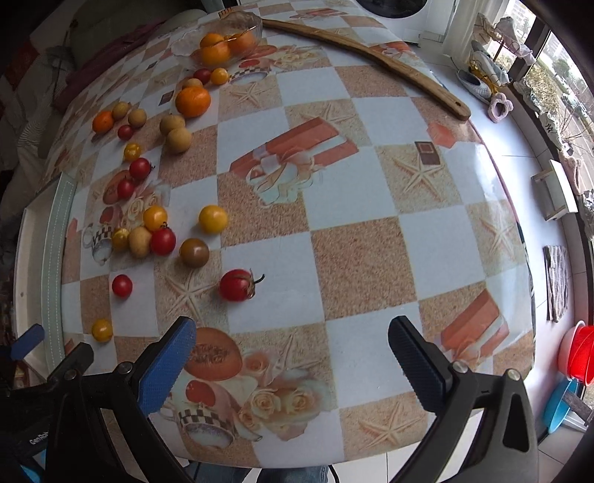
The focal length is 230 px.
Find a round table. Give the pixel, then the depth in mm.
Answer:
[371,242], 152 mm

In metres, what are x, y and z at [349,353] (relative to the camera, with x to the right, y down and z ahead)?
(0.038, 0.065, 0.137)

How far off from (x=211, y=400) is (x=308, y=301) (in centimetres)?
10.6

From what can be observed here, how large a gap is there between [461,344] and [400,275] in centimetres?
7.4

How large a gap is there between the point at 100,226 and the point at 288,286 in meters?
0.218

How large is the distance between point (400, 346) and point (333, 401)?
7.1 cm

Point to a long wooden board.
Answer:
[371,55]

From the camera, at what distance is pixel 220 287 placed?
143 mm

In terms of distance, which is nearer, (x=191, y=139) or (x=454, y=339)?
(x=454, y=339)

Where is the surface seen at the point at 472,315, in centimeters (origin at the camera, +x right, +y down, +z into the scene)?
(13.4, 4.6, 12.6)

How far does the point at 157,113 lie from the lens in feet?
0.682

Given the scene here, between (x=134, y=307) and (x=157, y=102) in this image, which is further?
(x=157, y=102)

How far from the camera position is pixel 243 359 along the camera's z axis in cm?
14.4

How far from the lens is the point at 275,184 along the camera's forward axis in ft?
0.552

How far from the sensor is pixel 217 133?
186 millimetres

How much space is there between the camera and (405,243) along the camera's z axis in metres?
0.148

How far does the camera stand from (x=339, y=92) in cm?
18.2

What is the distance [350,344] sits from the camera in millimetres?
138

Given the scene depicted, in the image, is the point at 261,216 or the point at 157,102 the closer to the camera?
the point at 261,216
